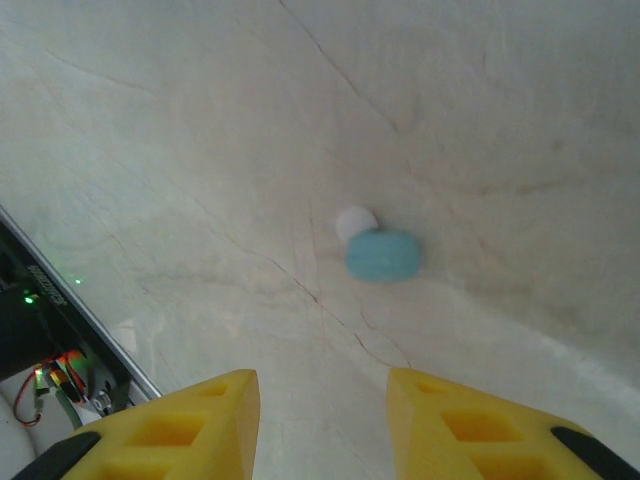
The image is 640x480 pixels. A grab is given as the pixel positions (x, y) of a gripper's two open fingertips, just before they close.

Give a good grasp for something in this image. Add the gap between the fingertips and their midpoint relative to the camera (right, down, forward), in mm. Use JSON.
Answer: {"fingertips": [[386, 302], [392, 191]], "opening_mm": 35, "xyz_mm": [22, 2, 116]}

